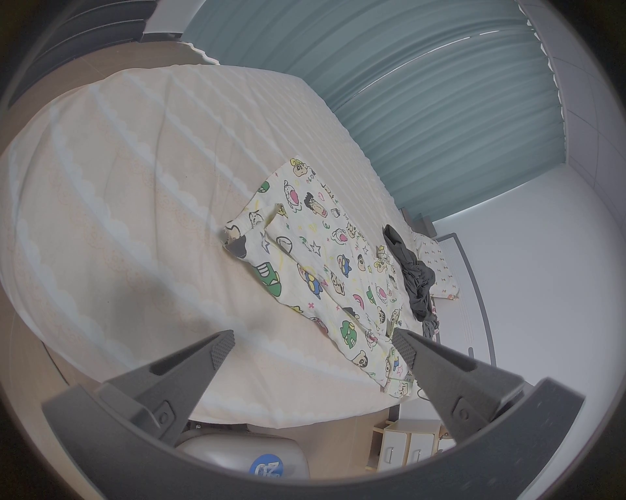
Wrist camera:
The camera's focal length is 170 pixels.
- 270mm: is the surface at [379, 309] farther than that from the camera? Write 1 for yes and 0 for no.
- 1
- Tell me whether the surface at [444, 307] is closer to the camera than the surface at [383, 276]. Write 1 for yes and 0 for no.
- 0
- Please report the distance between the lens and the surface at [215, 341]. Tell me briefly.
- I'd estimate 74mm.
- Say how much deeper the surface at [350, 195] sits than the surface at [242, 353]. Tell me briefly.
- About 394mm.
- How far off is the surface at [391, 279] from whoever took this picture? Tell me briefly.
- Somewhere near 551mm.
- How far is the surface at [391, 279] from the surface at [383, 276]? Tell me briefly.
- Around 92mm, point to point.
